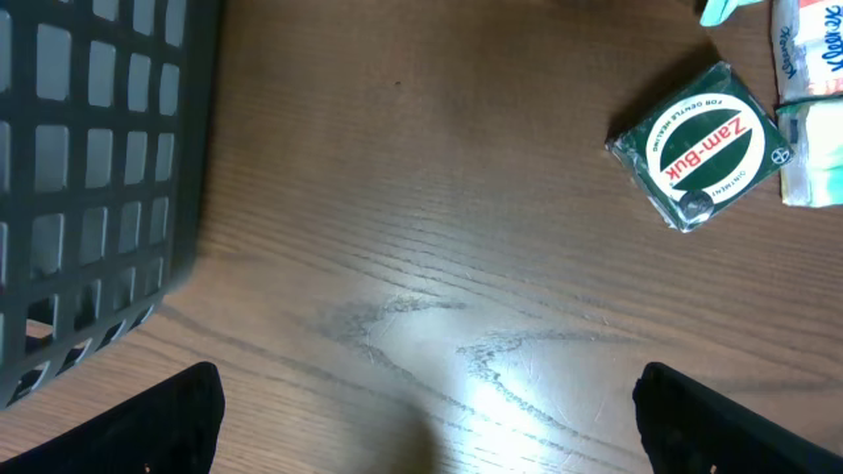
(1) Is the small green Zam-Buk box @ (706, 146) leftward or rightward of the gripper? Use a full sentence.
Solution: To bring the tool in line with the small green Zam-Buk box, nudge it right.
(2) How far must the jaws travel forward to reach the level of the small green Zam-Buk box? Use a full sentence.
Solution: Along the gripper's pointing direction, the small green Zam-Buk box lies ahead of the fingertips by 14.2 cm.
